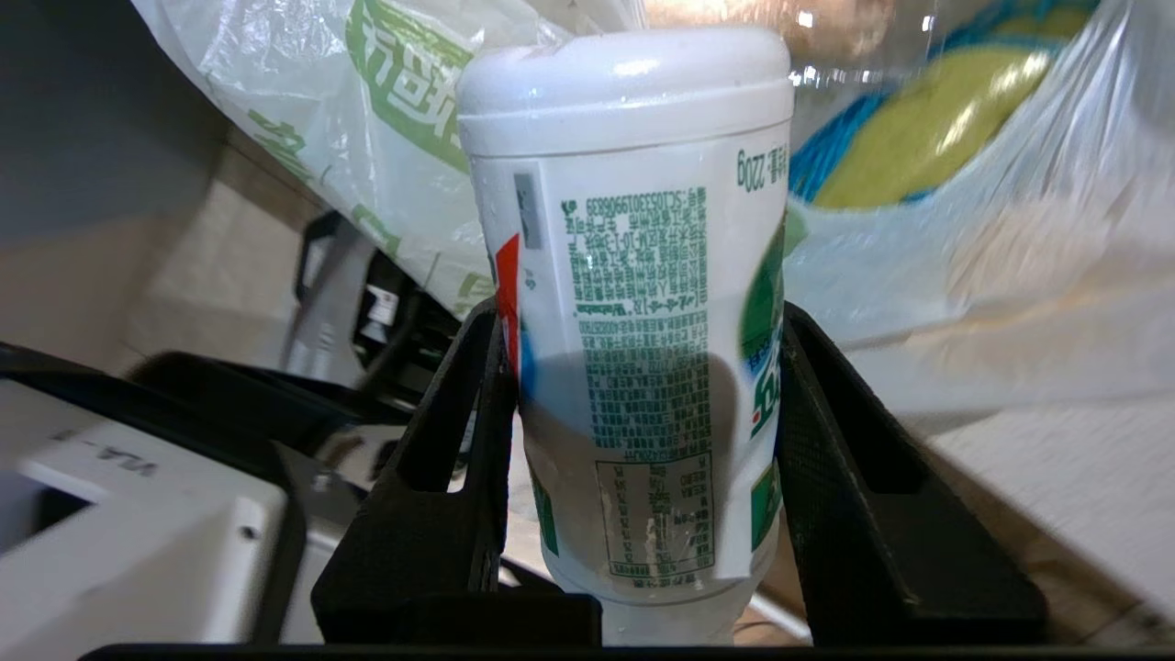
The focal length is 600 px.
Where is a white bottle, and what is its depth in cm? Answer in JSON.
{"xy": [626, 125], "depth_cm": 7.6}
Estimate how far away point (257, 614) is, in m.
0.341
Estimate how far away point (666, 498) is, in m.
0.098
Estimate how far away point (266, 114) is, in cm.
21.0
